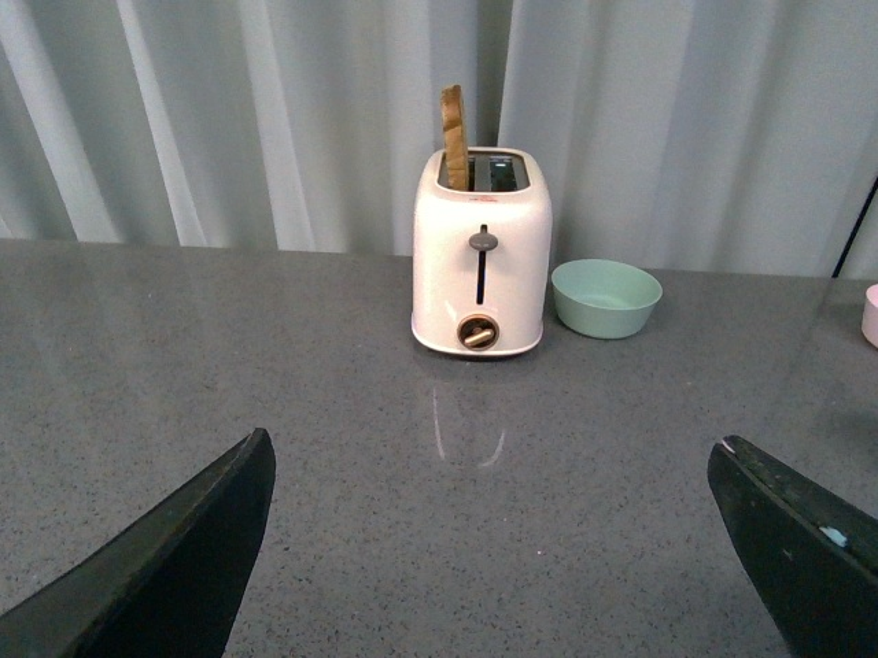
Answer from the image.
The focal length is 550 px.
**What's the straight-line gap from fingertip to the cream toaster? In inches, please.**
Around 14.4 inches.

